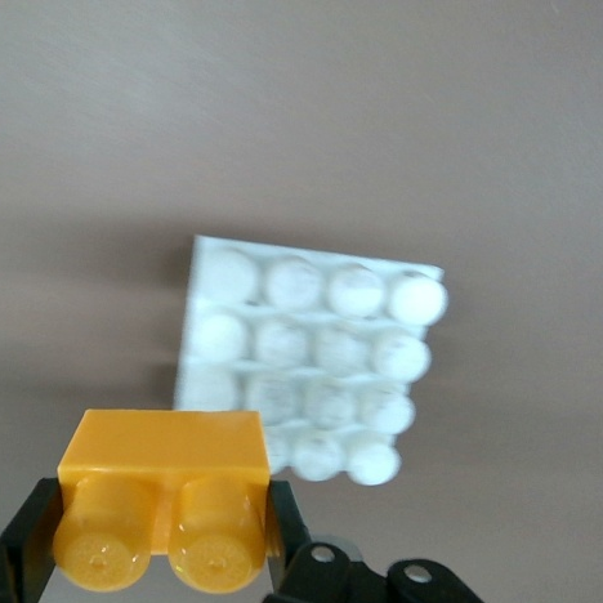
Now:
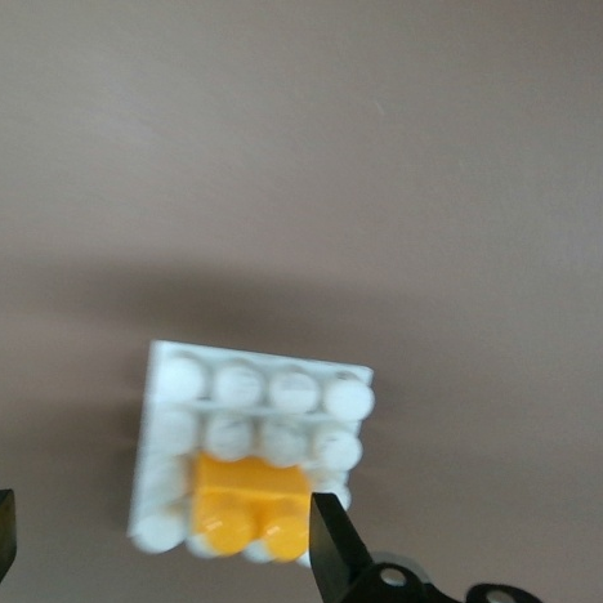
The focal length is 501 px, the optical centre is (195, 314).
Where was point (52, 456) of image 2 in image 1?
[83, 373]
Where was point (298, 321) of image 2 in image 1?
[359, 212]
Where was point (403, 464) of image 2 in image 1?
[471, 375]
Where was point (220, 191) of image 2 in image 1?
[272, 54]
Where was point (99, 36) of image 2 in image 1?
out of view
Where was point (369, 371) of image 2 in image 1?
[439, 271]
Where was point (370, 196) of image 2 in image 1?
[449, 57]
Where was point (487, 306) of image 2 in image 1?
[578, 191]
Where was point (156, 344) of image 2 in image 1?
[199, 239]
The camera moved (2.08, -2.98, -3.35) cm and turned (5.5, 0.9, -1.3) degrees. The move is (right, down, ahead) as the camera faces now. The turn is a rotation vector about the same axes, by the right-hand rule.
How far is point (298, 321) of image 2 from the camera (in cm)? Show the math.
In image 1: (359, 212)
Lens distortion: small
Corrected for the turn = (359, 212) rotated by (-5.5, -0.9, 1.3) degrees = (350, 265)
Parallax in y = 265 - 321 = -56 px
Pixels from centre = 265 - 314 = -49 px
Depth = (focal length * move down - pixels from centre * move ahead) / parallax = (501 * (-2.98) - (-49) * (-3.35)) / (-56) = (-1492.98 - 164.15) / (-56) = -1657.13 / (-56) = 29.6 cm
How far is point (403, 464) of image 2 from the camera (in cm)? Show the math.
In image 1: (471, 375)
Lens distortion: small
Corrected for the turn = (471, 375) rotated by (-5.5, -0.9, 1.3) degrees = (463, 430)
Parallax in x = 463 - 403 = 60 px
Pixels from centre = 463 - 195 = 268 px
Depth = (focal length * move right - pixels from centre * move ahead) / parallax = (501 * 2.08 - 268 * (-3.35)) / 60 = (1042.08 - (-897.8)) / 60 = 1939.88 / 60 = 32.3 cm
